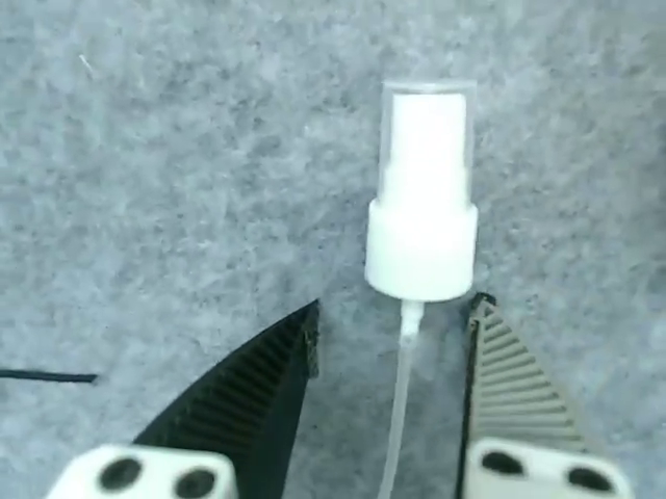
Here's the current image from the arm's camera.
Operator: Estimate how far from the lens point 580,344 is. I need it in centimeters. Use a full sentence.
Robot: Looking through the camera, point 580,344 is about 11.9 cm away.
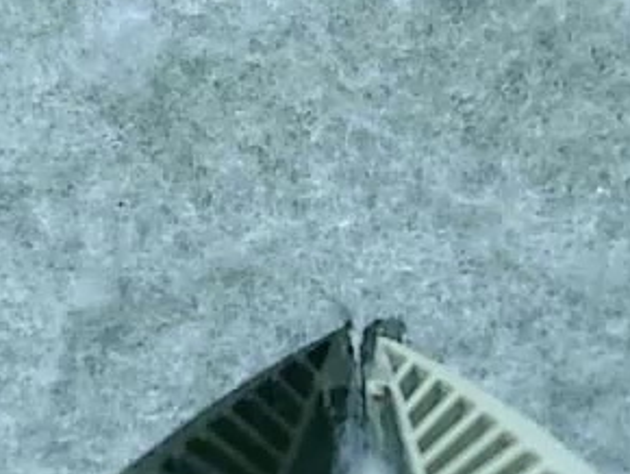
Operator: Estimate how far from the lens point 429,216 is. I need it in centimeters. Use a full sentence.
Robot: Looking through the camera, point 429,216 is about 13.6 cm away.
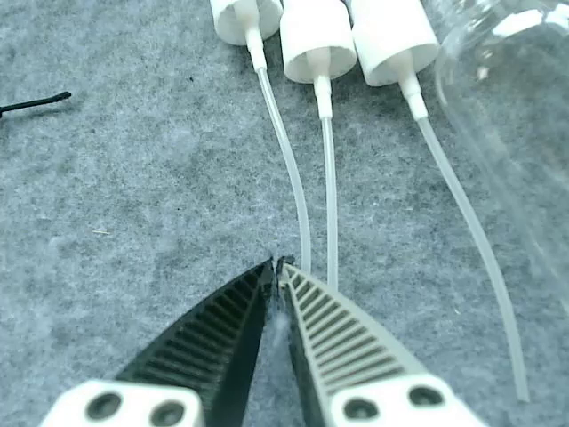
Operator: Estimate how far from the lens point 125,24 is. I need it in centimeters. Use a full sentence.
Robot: Looking through the camera, point 125,24 is about 15.3 cm away.
